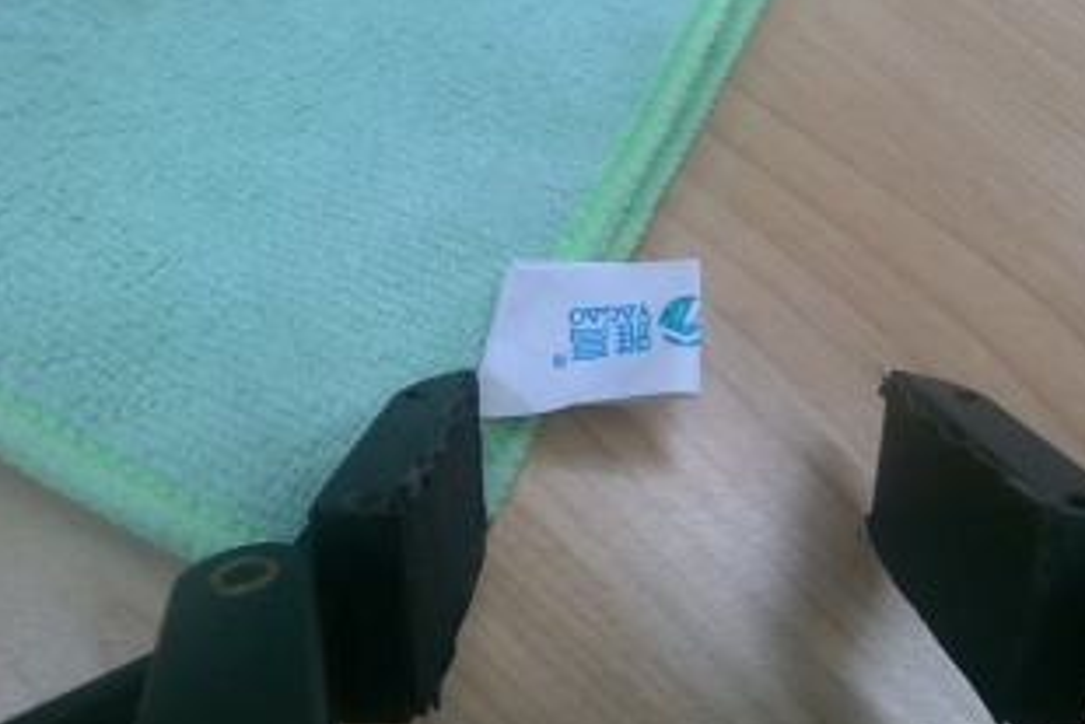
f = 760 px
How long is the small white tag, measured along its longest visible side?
2.7cm

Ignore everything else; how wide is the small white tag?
1.7cm

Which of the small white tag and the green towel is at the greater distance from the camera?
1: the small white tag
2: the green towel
2

